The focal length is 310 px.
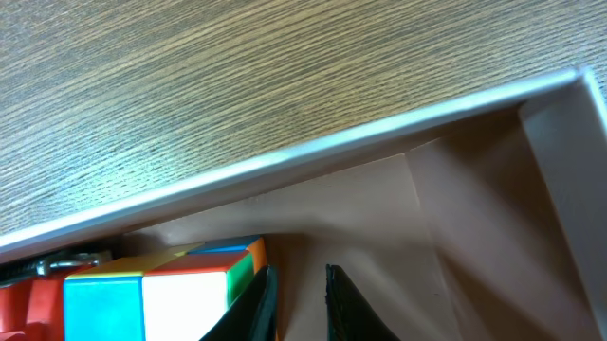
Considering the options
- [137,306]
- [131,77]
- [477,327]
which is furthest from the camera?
[131,77]

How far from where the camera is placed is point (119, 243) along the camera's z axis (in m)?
0.140

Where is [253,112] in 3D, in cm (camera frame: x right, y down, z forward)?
(-2.3, -2.7, 13.9)

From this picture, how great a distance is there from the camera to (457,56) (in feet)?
0.433

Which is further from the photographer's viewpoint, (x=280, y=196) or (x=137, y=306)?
(x=280, y=196)

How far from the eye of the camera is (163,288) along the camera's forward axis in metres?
0.086

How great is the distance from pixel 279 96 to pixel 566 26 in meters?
0.125

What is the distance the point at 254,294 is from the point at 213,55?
113 mm

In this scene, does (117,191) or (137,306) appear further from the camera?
(117,191)

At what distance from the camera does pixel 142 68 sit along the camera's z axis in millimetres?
146

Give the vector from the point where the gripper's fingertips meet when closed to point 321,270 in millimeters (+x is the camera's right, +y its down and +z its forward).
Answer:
(9, 8, 35)

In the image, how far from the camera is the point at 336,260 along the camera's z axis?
0.130 metres

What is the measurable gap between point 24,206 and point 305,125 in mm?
142

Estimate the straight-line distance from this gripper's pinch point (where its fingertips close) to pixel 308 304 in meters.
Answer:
0.041

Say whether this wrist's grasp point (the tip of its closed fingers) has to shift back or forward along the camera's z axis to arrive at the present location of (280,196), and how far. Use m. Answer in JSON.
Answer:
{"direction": "forward", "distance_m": 0.039}

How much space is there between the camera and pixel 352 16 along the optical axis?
137 millimetres

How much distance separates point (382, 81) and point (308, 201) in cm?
6.1

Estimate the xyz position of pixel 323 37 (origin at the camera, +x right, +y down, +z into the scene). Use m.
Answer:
(0.009, -0.060, 0.138)

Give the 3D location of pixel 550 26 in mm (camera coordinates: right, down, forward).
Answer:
(104, -62, 129)

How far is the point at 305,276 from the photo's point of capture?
0.429 feet

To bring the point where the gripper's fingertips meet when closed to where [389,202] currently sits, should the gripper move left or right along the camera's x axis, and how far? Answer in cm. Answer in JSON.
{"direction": "right", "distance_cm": 3.7}

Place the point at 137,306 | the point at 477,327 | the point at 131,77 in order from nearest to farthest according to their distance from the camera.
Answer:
the point at 137,306
the point at 477,327
the point at 131,77

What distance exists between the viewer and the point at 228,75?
142 mm

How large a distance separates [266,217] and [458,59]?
0.108 metres

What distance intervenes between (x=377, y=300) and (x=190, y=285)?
0.078 m

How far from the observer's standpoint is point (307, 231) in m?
0.132
